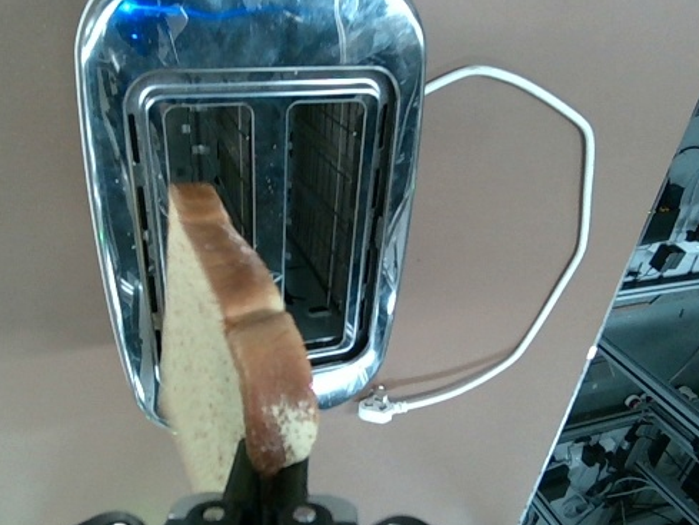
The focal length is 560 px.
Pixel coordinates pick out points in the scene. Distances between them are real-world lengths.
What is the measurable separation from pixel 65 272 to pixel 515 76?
0.408 meters

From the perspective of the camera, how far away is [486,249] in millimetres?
572

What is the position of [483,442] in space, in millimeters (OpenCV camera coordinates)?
(176, 238, 738)

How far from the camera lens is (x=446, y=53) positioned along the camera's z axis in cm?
45.4

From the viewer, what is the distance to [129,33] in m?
0.205

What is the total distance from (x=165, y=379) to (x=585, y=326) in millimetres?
588

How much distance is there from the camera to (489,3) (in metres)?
0.447

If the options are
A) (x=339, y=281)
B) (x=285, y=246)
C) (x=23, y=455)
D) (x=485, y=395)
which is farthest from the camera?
(x=485, y=395)

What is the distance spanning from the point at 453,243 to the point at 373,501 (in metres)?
0.374

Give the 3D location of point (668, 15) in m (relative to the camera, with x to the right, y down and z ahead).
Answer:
(0.286, -0.222, 0.517)

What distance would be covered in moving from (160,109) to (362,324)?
0.163 m

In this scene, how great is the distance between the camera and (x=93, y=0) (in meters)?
0.202

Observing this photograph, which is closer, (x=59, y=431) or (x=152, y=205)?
(x=152, y=205)

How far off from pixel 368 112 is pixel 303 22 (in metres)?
0.051

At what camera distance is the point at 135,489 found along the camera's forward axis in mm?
556

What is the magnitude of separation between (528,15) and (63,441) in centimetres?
55.6

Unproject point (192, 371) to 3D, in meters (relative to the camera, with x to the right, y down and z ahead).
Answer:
(-0.055, 0.038, 0.189)

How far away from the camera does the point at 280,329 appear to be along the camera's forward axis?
15.0 cm

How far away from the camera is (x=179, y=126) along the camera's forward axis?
0.236 metres

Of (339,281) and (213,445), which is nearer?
(213,445)

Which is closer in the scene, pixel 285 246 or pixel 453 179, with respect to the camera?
pixel 285 246

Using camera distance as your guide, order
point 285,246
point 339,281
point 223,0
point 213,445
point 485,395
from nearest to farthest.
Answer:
point 213,445 < point 223,0 < point 285,246 < point 339,281 < point 485,395

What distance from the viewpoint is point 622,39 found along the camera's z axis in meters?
0.510
